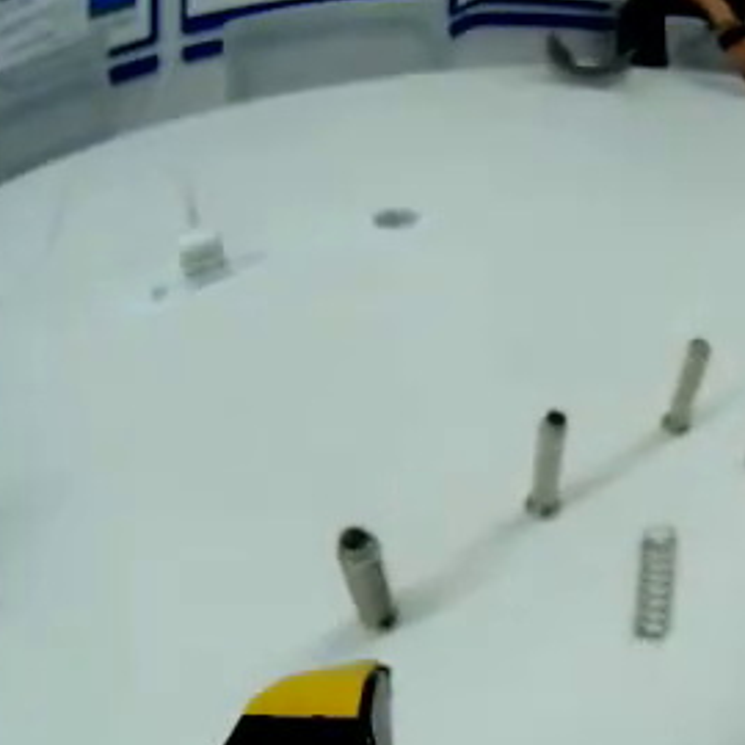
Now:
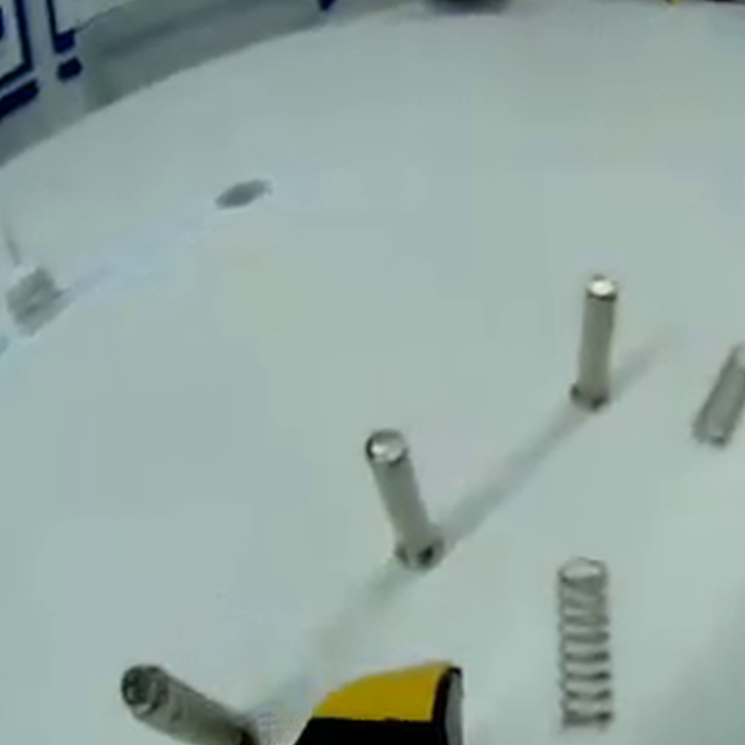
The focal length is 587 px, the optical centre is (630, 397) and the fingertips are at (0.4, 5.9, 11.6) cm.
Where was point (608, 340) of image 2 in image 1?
[697, 383]
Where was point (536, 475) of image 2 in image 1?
[628, 475]
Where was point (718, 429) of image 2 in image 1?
out of view
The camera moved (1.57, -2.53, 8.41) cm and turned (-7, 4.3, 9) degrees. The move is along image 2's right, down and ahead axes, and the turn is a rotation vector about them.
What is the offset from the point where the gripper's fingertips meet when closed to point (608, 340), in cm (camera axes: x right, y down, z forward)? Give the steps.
In image 1: (697, 383)
Lens distortion: small
Without the rotation = (697, 383) rotated by (7, -4.3, -9) degrees = (645, 304)
Disparity in x = 645 - 608 = 37 px
Pixels from centre = 645 - 630 = 15 px
Depth = (focal length * move right - pixels from centre * move ahead) / disparity = (587 * 1.57 - 15 * 8.41) / 37 = (921.59 - 126.15) / 37 = 795.44 / 37 = 21.5 cm
Right of the camera = (x - centre x) * depth / focal length = (608 - 630) * 21.5 / 587 = -0.8 cm
Down from the camera = (y - centre y) * depth / focal length = (340 - 397) * 21.5 / 587 = -2.1 cm
Offset = (right, down, depth) - fingertips = (-0.8, -2.1, 21.5) - (0.4, 5.9, 11.6) = (-1.2, -8.0, 9.9) cm
Between the fingers? no
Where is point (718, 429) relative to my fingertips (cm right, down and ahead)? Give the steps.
In image 1: out of view, so can't triangulate
Estimated depth ~ 23.1 cm
Right of the camera = (x - centre x) * depth / focal length = (718 - 630) * 23.1 / 587 = 3.5 cm
Down from the camera = (y - centre y) * depth / focal length = (429 - 397) * 23.1 / 587 = 1.3 cm
Offset = (right, down, depth) - fingertips = (3.5, 1.3, 23.1) - (0.4, 5.9, 11.6) = (3.1, -4.6, 11.5) cm
Between the fingers? no
